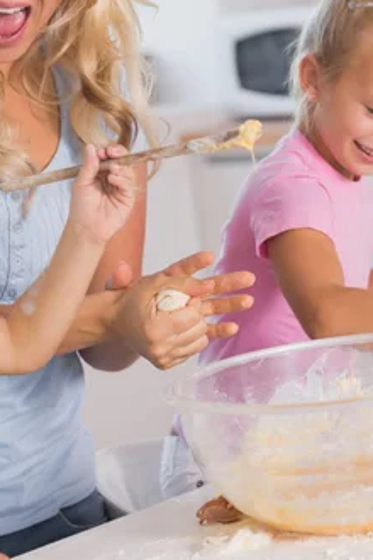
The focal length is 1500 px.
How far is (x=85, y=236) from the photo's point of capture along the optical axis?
1.60m

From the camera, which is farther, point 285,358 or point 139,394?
point 139,394

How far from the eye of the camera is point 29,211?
178cm

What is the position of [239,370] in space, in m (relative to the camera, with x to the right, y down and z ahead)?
(0.05, 0.09, 1.50)

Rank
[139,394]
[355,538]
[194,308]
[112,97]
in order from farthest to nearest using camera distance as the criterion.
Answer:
[139,394]
[112,97]
[194,308]
[355,538]

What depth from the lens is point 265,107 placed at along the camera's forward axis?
3.95 meters

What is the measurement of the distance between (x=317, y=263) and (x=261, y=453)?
0.50m

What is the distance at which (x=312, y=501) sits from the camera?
129cm

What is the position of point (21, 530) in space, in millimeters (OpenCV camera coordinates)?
(-191, 289, 1755)

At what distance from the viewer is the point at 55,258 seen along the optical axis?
162cm

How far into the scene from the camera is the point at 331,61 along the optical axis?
1875mm

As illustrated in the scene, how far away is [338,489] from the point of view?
129 cm

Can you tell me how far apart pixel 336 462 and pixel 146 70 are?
844mm

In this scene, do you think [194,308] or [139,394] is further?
[139,394]

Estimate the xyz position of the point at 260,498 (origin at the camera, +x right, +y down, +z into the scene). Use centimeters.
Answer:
(6, 19, 131)

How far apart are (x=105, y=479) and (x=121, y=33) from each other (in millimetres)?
577

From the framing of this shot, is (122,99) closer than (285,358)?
No

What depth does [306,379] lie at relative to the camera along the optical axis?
149 cm

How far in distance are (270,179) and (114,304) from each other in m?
0.32

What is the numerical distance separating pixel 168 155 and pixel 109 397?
214 centimetres

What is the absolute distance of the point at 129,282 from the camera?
5.59 feet

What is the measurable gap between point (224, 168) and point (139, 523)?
8.21ft

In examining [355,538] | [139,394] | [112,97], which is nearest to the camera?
[355,538]
